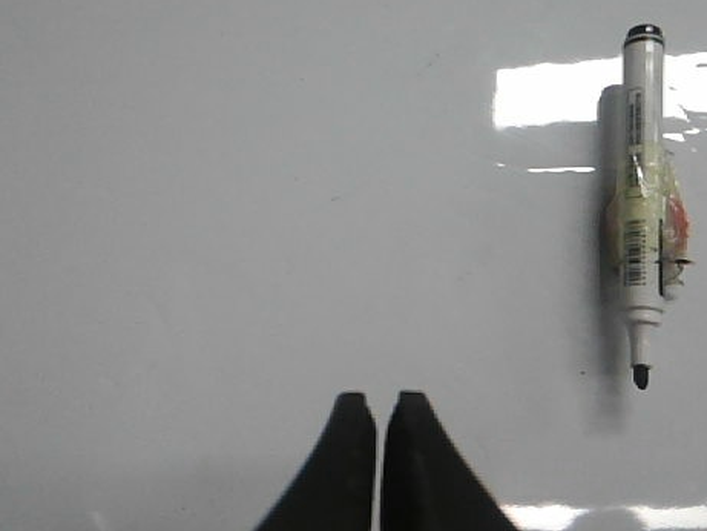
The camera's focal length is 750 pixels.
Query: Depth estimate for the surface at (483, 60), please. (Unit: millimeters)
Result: 304 mm.
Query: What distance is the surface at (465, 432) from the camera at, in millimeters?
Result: 268 mm.
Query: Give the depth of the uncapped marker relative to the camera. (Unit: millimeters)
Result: 253 mm.
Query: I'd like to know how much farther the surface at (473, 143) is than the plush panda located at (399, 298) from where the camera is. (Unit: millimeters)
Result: There isn't a plush panda in this view.
